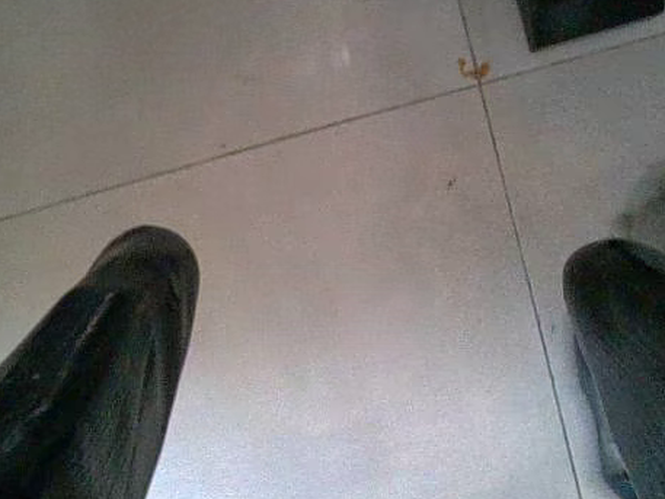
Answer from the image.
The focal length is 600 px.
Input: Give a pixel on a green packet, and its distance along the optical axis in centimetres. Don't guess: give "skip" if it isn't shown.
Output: skip
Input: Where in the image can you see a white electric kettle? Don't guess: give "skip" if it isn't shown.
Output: skip
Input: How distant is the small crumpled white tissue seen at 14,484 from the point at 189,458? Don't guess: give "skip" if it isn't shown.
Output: skip
